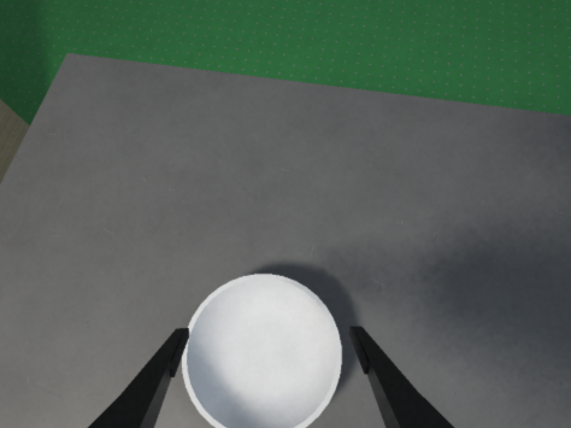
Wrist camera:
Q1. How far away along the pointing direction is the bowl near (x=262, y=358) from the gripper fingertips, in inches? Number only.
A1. 2.7

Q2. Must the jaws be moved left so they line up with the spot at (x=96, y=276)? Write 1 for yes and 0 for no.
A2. 1

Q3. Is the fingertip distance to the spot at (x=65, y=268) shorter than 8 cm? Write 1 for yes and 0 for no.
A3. 0

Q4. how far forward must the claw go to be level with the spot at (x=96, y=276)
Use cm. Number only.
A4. 11.6

